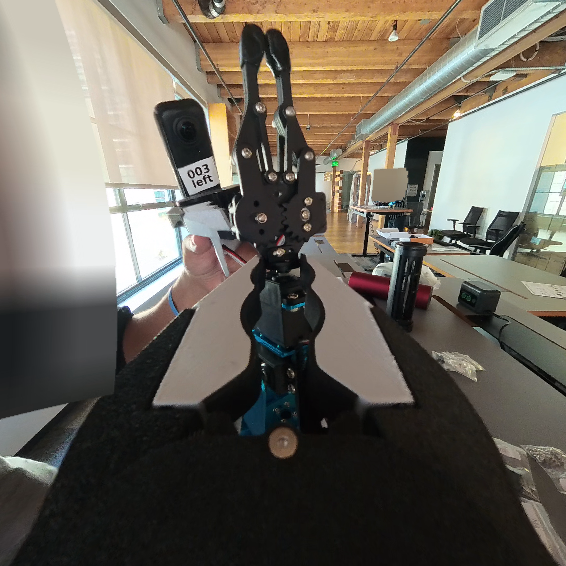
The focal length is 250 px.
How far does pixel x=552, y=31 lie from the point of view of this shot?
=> Somewhere near 251.0 centimetres.
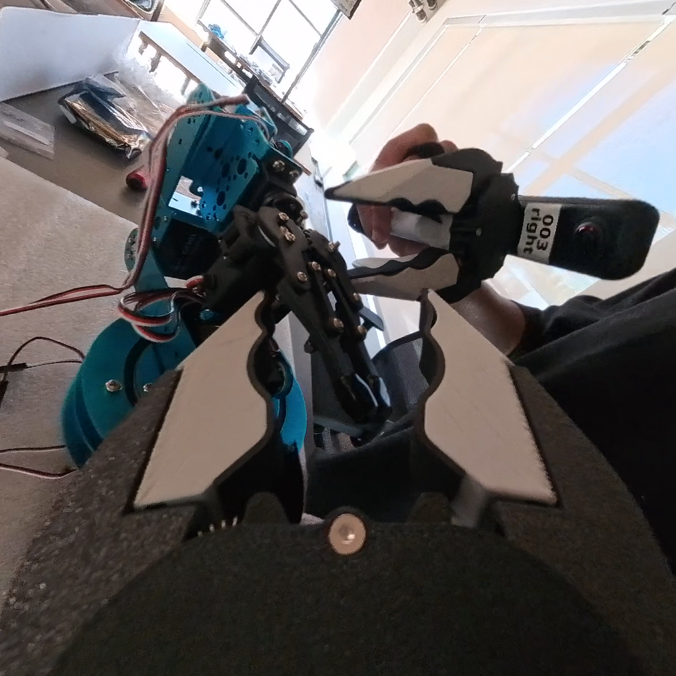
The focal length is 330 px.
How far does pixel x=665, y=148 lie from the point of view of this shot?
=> Somewhere near 144.1 centimetres.
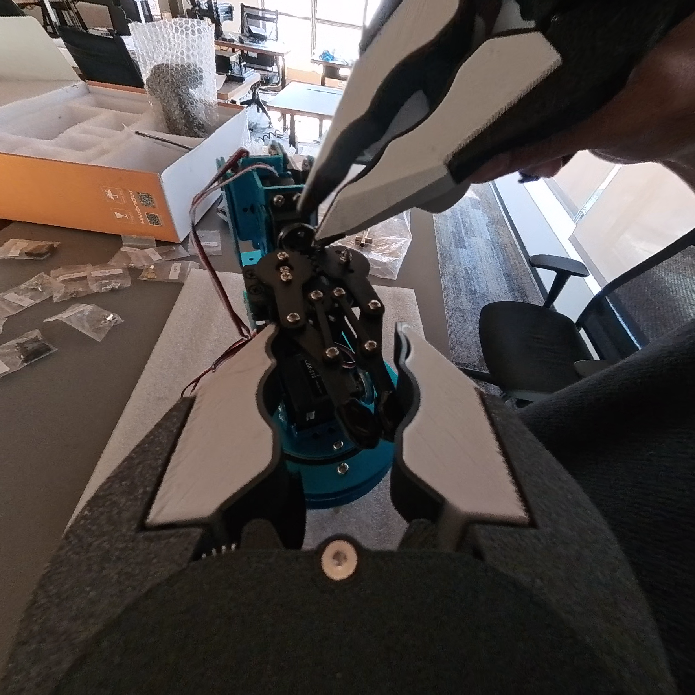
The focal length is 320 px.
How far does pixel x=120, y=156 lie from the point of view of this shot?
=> Somewhere near 43.4 centimetres.
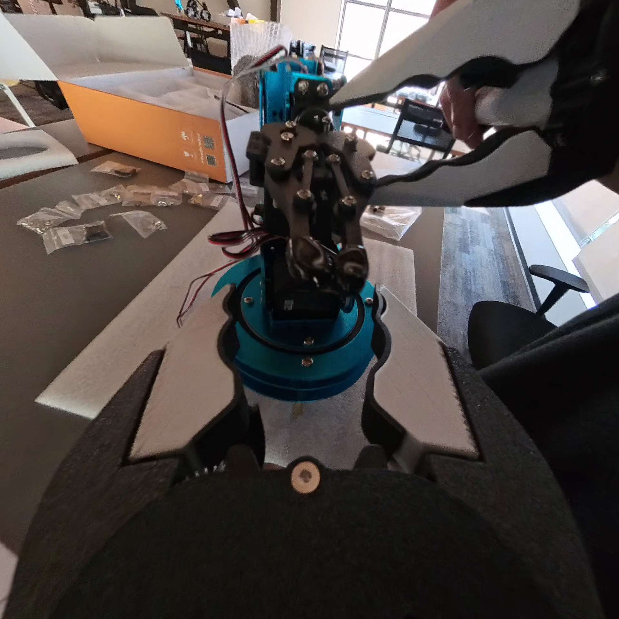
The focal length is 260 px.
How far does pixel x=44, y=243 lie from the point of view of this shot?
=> Somewhere near 28.6 centimetres.
